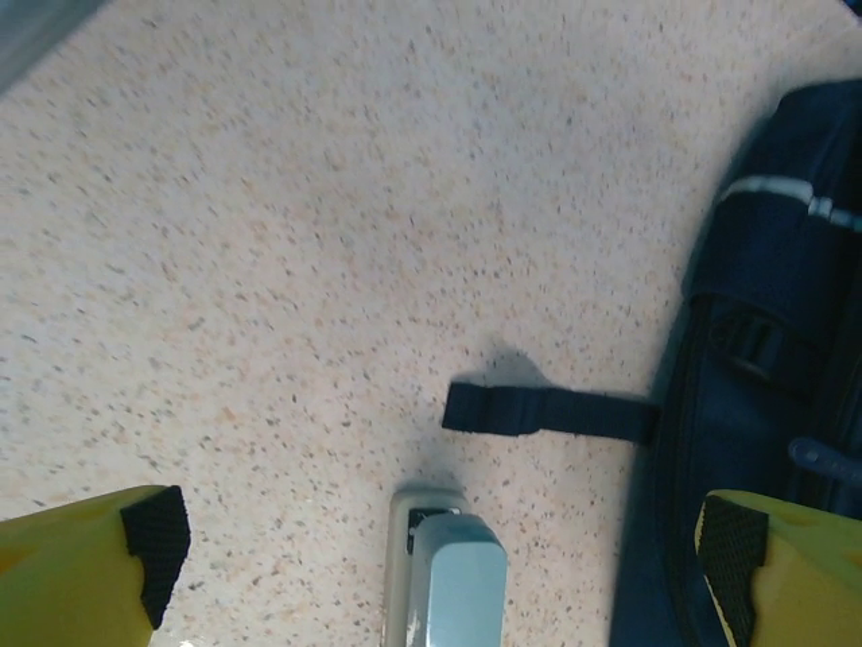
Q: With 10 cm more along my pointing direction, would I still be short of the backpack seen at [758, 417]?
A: Yes
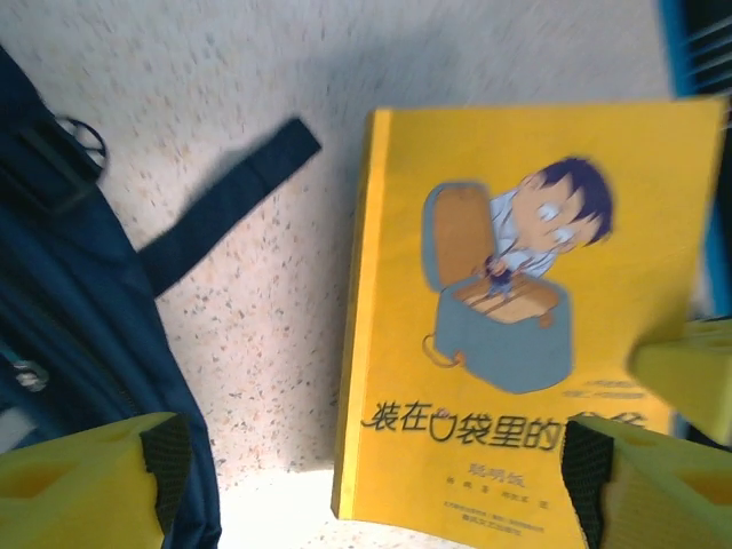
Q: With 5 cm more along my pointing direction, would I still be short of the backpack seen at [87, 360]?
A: Yes
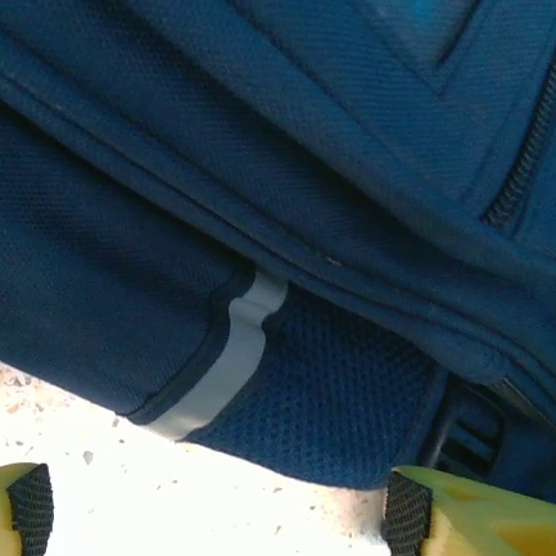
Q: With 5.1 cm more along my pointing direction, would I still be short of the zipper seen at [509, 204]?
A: No
